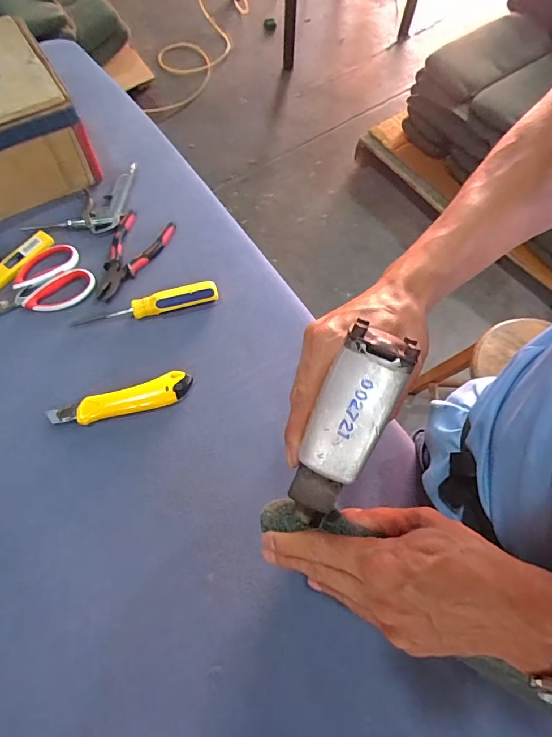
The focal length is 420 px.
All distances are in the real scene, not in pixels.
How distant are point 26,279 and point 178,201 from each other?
0.25m

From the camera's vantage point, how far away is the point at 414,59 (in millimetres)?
2102

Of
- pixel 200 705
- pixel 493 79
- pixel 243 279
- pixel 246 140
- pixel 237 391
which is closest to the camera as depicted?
pixel 200 705

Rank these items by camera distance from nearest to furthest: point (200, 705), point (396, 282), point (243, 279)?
point (396, 282) → point (200, 705) → point (243, 279)

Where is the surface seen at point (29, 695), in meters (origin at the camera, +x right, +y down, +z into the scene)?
(-0.238, 0.317, 0.409)

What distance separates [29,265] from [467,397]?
1.942 ft

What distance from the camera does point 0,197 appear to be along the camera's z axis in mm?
612

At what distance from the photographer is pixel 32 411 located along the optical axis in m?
0.51

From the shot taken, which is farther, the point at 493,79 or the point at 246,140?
the point at 246,140

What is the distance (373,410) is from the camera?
238 millimetres

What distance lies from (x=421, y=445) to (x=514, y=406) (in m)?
0.17

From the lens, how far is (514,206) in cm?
30.8

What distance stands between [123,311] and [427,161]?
1.40 m

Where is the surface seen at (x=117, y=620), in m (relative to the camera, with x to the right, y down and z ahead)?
(-0.162, 0.257, 0.432)

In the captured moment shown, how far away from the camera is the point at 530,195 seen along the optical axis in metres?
0.31

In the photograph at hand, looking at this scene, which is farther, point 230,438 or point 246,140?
point 246,140

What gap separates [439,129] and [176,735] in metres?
1.66

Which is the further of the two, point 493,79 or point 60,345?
point 493,79

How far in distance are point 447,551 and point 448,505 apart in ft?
0.74

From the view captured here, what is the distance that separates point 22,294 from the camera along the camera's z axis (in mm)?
572

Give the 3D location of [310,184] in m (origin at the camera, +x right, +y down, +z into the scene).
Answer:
(0.139, -0.748, 1.716)

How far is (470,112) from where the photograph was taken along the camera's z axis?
1329mm

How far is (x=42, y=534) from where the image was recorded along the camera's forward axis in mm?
465
